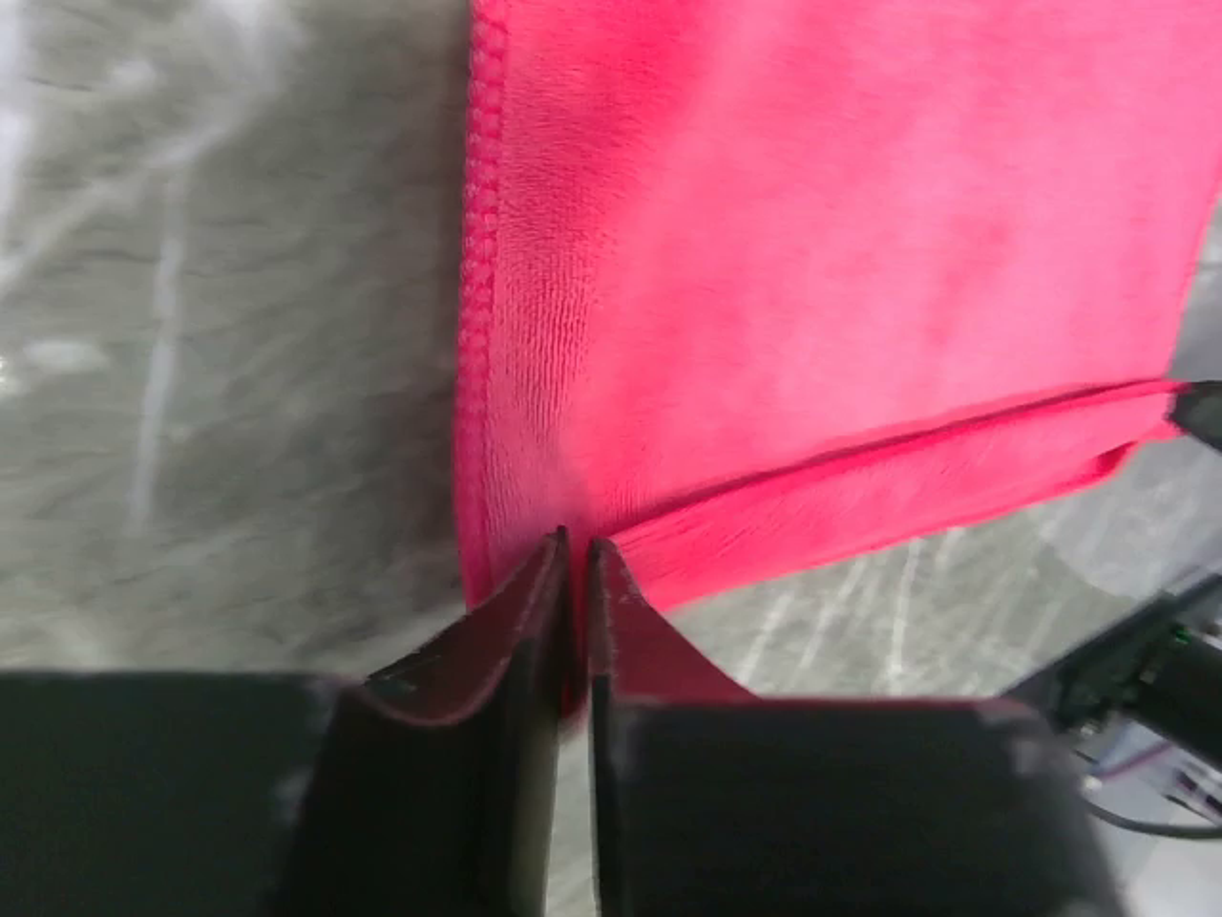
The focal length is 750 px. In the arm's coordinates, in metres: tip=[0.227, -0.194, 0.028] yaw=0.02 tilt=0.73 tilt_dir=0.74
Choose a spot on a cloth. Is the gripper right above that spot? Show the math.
Cloth: at (825, 272)
Spot straight below the gripper: (552, 530)
Offset right in the picture ≈ 0.075 m
Offset up in the picture ≈ 0.047 m
Picture right, in the arm's axes = (cos(yaw), sin(yaw)) = (cos(0.02), sin(0.02)) = (1.000, 0.020)
Picture up, in the arm's axes = (-sin(yaw), cos(yaw)) = (-0.020, 1.000)
Move = offset right × picture right + offset up × picture up = 0.075 × (1.000, 0.020) + 0.047 × (-0.020, 1.000) = (0.074, 0.049) m
Goal = tip + move = (0.227, -0.194) + (0.074, 0.049) = (0.301, -0.145) m
Distance to move = √(0.074² + 0.049²) = 0.089 m
Lined up (within 0.02 m)? 0.089 ≥ 0.02, so no
